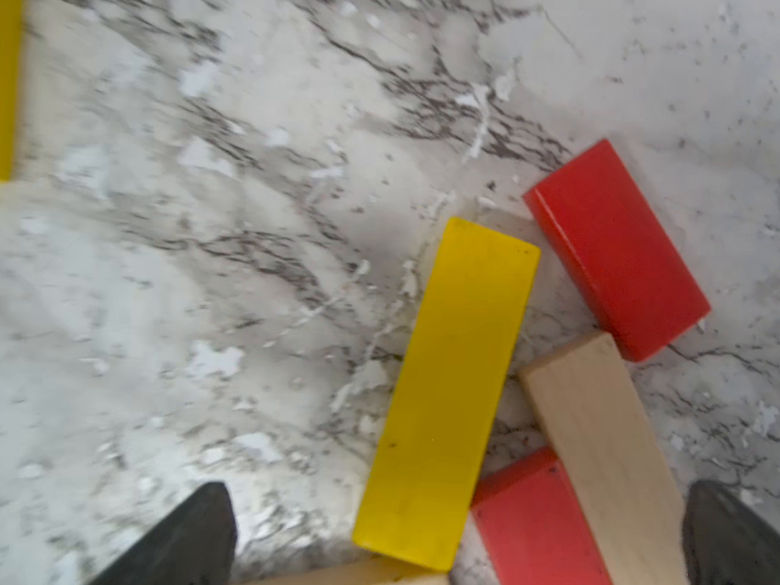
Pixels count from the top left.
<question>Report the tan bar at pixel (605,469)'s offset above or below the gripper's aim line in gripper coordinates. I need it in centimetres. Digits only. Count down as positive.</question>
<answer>2.9</answer>
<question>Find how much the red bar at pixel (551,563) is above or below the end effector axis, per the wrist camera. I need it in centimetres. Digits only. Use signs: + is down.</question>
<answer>4.8</answer>
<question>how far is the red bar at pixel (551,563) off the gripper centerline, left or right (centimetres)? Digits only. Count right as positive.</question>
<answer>2.9</answer>
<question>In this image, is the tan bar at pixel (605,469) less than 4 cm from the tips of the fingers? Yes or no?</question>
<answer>no</answer>
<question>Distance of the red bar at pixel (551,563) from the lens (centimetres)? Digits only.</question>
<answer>13.5</answer>
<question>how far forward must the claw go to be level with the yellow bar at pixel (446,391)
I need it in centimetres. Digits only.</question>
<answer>4.2</answer>
